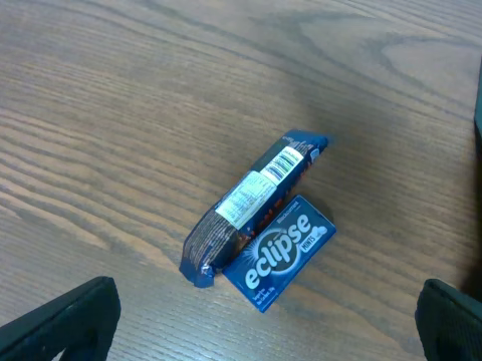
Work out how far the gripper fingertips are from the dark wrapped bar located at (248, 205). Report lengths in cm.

~13.2 centimeters.

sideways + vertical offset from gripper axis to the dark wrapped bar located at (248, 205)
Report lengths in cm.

1.1 centimeters left / 4.2 centimeters down.

